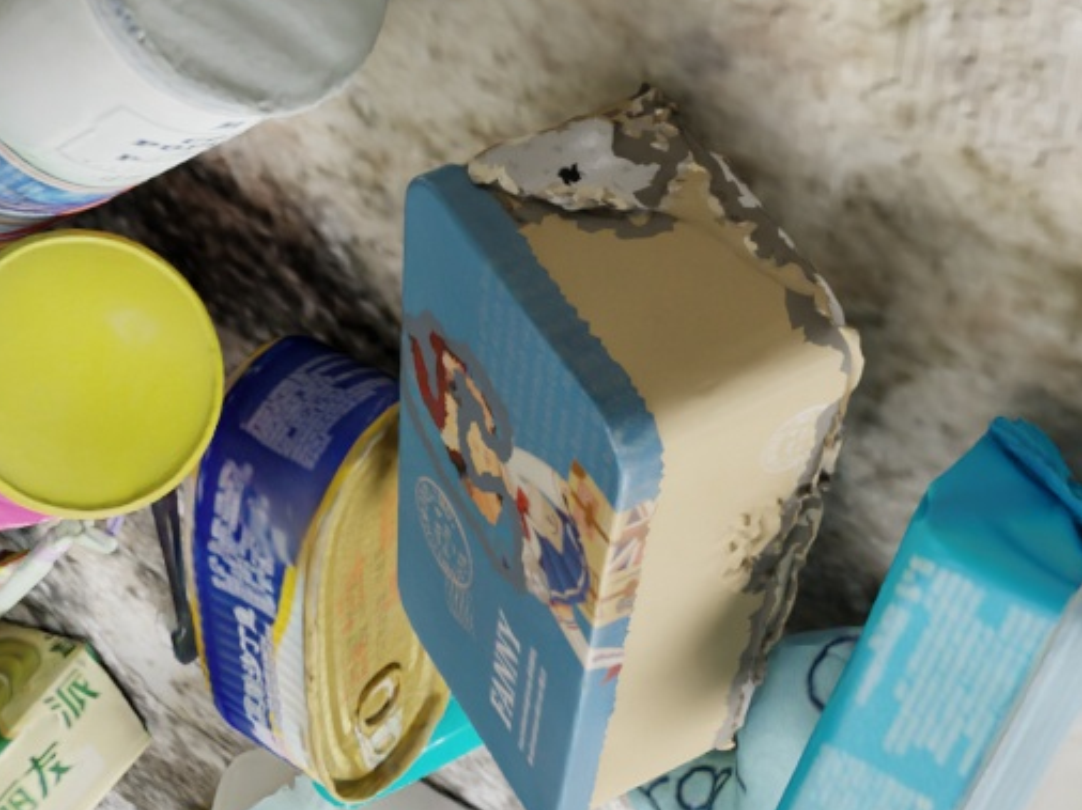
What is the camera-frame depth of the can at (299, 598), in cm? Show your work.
Edges: (275, 341), (355, 802)
Physical size across the view ≈ 13.3 cm
Size in the image = sqrt((355 - 275)^2 + (802 - 341)^2) = 468 px
Focal length ≈ 1960 px
Depth = focal length * physical size / size in the image = 1960 * 13.3 / 468 = 55.7 cm
